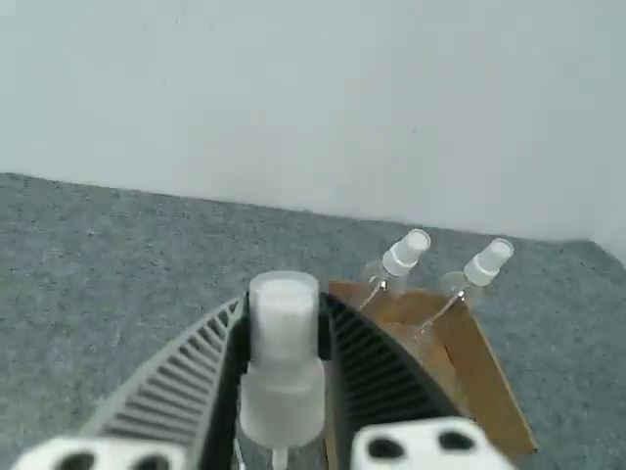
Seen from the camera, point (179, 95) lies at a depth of 0.417 m.
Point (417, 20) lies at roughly 0.407 m from the camera.
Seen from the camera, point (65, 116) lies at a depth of 0.413 m.
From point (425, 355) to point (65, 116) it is 0.411 m.
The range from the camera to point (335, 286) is 0.398 m.
